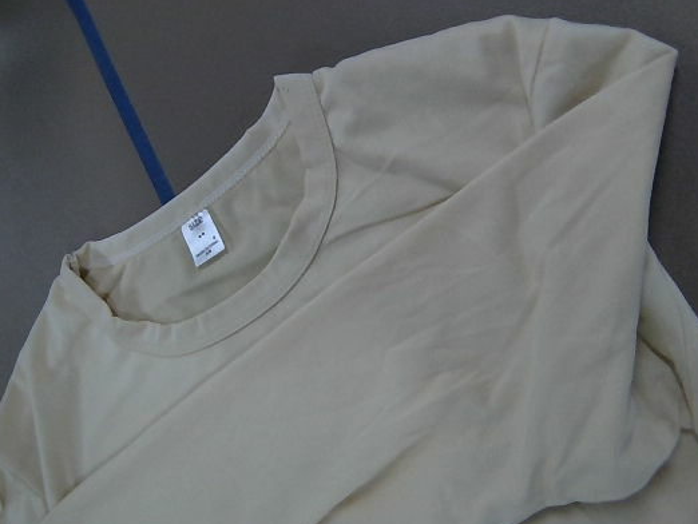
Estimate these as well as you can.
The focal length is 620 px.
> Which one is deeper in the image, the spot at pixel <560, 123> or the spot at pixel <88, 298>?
spot at pixel <88, 298>
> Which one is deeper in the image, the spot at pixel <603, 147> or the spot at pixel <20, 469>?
spot at pixel <20, 469>
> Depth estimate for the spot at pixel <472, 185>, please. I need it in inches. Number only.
10.5
